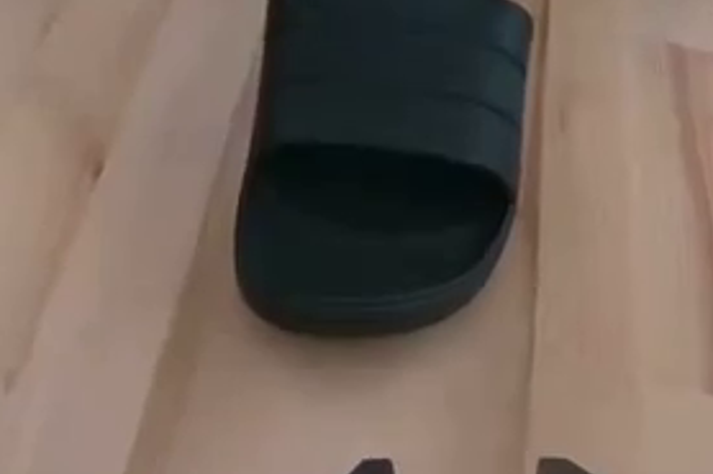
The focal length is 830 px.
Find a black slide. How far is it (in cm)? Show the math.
Location: (378, 208)
Endpoints: (261, 89), (520, 121)
Size in the image = √((520 − 261)² + (121 − 89)²) = 261 px
Real size ≈ 10.5 cm
Depth = focal length × real size / size in the image = 830 × 10.5 / 261 = 33.4 cm
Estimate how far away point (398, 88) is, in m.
0.329
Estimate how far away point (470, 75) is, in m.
0.336
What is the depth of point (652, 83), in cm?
40.9
